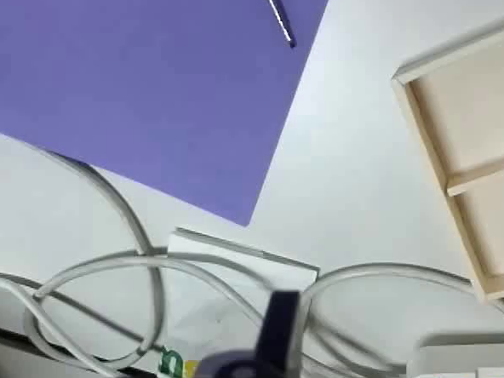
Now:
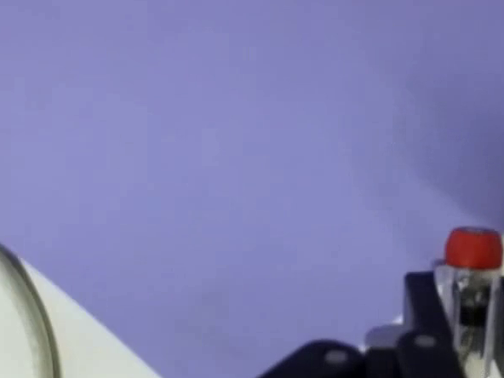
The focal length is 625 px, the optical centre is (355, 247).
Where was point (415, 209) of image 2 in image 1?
[264, 40]
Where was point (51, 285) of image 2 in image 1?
[114, 174]
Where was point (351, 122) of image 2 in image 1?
[208, 8]
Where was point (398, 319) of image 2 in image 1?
[289, 110]
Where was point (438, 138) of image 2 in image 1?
out of view
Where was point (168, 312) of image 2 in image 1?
[175, 162]
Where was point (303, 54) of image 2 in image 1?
out of view
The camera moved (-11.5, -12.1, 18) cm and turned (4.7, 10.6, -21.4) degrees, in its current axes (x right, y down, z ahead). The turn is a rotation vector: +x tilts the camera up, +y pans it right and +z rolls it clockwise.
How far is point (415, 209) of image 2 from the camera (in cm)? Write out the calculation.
Match in image 1: (264, 40)
Lens distortion: small
Corrected for the turn = (264, 40) rotated by (-4.7, -10.6, 21.4) degrees = (223, 48)
Disparity in x = 223 - 415 = -192 px
Pixels from centre = 223 - 355 = -132 px
Depth = (focal length * move right - pixels from centre * move ahead) / disparity = (625 * (-11.5) - (-132) * 18) / (-192) = (-7187.5 - (-2376)) / (-192) = -4811.5 / (-192) = 25.1 cm
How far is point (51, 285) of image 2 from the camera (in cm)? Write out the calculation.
Match in image 1: (114, 174)
Lens distortion: small
Corrected for the turn = (114, 174) rotated by (-4.7, -10.6, 21.4) degrees = (15, 109)
Disparity in y = 109 - 285 = -176 px
Pixels from centre = 109 - 247 = -138 px
Depth = (focal length * move down - pixels from centre * move ahead) / disparity = (625 * (-12.1) - (-138) * 18) / (-176) = (-7562.5 - (-2484)) / (-176) = -5078.5 / (-176) = 28.9 cm
